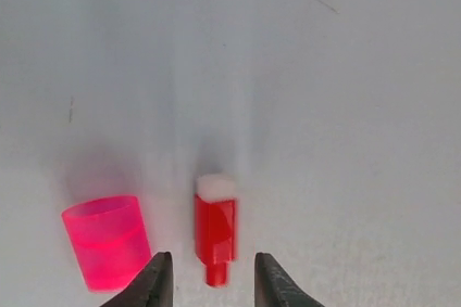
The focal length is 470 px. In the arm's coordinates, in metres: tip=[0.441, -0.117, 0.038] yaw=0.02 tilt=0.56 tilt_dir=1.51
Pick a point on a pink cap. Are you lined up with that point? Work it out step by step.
Pink cap: pixel (104, 224)
Spot straight below the gripper: (212, 241)
Offset right in the image ≈ -0.036 m
Offset up in the image ≈ 0.009 m
Image right, in the arm's axes = (cos(yaw), sin(yaw)) = (cos(0.02), sin(0.02)) = (1.000, 0.020)
Image up, in the arm's axes = (-sin(yaw), cos(yaw)) = (-0.020, 1.000)
Move = offset right × image right + offset up × image up = -0.036 × (1.000, 0.020) + 0.009 × (-0.020, 1.000) = (-0.036, 0.008) m
Goal = tip + move = (0.441, -0.117) + (-0.036, 0.008) = (0.405, -0.109) m
Length of the move = √((-0.036)² + 0.008²) = 0.037 m
Lined up (within 0.02 m)? 0.037 ≥ 0.02, so no
